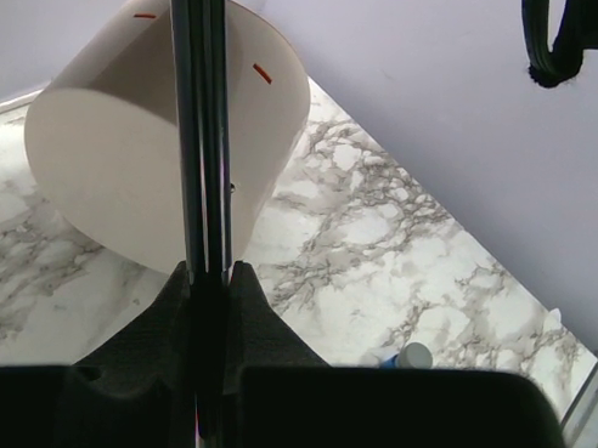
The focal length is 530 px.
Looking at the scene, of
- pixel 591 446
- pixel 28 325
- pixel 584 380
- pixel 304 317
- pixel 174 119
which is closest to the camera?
pixel 174 119

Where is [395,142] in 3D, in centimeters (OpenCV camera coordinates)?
(15.1, -13.0, 85.6)

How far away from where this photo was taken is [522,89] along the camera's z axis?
27.15 inches

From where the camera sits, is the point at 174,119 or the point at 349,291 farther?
the point at 349,291

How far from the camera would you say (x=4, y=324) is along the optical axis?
49.3cm

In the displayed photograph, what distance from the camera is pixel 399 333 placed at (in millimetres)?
662

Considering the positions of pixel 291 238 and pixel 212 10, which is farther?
pixel 291 238

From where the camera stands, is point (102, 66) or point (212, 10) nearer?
point (212, 10)

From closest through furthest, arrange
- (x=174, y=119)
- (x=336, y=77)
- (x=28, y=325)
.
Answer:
1. (x=174, y=119)
2. (x=28, y=325)
3. (x=336, y=77)

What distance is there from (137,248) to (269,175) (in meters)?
0.176

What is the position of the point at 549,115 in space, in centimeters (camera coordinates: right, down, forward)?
(31.0, -13.5, 68.4)

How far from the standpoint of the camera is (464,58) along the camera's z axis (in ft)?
2.357

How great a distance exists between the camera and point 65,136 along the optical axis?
428 millimetres

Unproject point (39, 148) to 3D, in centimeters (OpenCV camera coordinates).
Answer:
(-23.7, -6.9, 45.6)

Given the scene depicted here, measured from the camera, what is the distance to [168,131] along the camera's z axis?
0.386 m

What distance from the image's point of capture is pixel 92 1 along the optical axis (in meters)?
0.629

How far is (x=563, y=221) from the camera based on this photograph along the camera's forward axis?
0.741m

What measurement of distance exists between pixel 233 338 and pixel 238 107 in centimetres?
35.2

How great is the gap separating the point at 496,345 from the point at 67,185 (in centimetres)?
55.7

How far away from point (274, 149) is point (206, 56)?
1.213 ft

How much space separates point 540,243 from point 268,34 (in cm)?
51.6

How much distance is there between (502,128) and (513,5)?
0.158 metres

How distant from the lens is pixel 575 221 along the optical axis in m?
0.729
